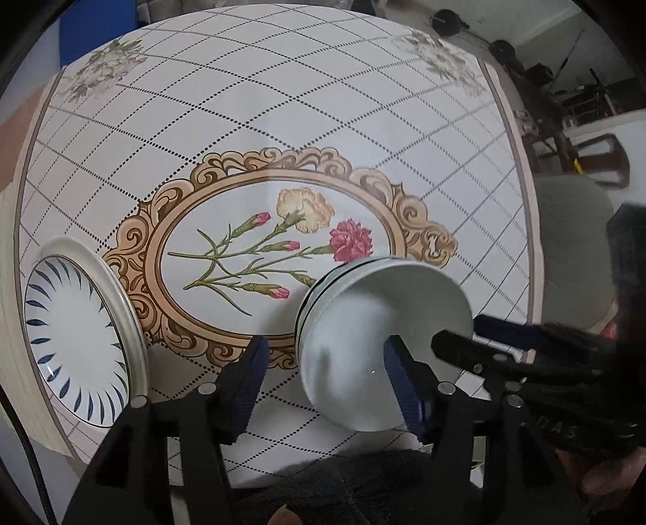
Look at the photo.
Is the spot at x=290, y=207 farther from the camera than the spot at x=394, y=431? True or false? False
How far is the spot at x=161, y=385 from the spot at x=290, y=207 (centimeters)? 20.2 cm
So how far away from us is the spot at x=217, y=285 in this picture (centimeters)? 18.9 cm
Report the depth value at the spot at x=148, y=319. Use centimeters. 17.5 cm
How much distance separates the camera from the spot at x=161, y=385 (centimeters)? 17.9 cm
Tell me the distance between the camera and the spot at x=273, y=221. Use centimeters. 19.6 cm
